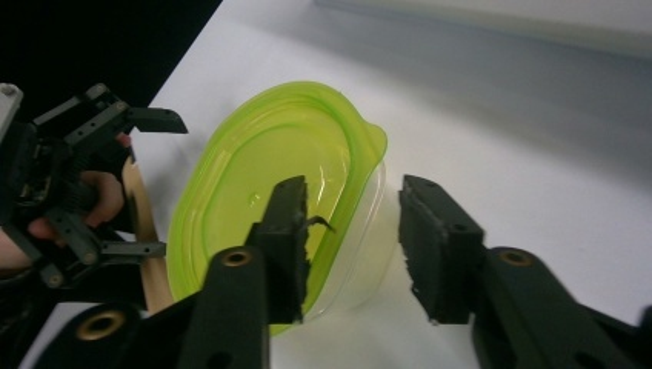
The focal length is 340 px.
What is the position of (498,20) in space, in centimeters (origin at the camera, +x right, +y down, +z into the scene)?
(8.0, -7.5, 15.2)

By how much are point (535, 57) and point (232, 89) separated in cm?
24.4

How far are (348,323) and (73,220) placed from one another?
0.636 ft

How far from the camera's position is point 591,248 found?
112mm

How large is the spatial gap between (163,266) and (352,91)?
19.9cm

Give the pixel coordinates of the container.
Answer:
[262,185]

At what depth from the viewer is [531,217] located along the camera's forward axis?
12.7cm

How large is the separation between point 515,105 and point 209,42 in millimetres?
353

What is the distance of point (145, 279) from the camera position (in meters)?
0.273

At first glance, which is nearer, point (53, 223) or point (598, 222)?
point (598, 222)

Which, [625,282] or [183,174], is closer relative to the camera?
[625,282]

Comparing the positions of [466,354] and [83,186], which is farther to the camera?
[83,186]

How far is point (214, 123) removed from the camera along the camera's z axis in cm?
30.5

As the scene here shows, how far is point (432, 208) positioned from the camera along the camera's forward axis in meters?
0.081

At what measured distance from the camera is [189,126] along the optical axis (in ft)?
1.093

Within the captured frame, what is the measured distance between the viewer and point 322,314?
16.5cm

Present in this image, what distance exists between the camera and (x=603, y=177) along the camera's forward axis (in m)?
0.118

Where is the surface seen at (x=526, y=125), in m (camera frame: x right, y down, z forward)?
(0.085, -0.025, 0.140)
